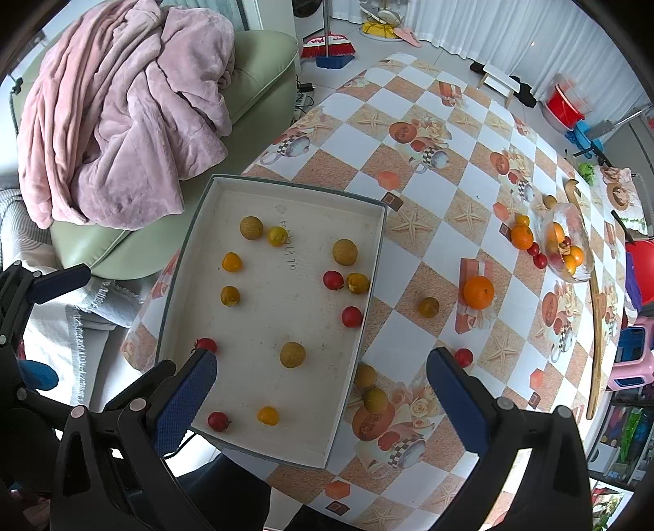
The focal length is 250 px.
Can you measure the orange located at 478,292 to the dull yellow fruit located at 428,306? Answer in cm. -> 6.0
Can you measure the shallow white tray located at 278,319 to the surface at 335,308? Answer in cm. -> 6.2
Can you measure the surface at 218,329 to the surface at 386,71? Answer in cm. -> 52.6
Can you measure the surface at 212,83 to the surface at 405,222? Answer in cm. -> 46.8
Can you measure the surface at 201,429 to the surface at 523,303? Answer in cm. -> 42.5
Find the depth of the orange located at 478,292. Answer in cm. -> 23.4
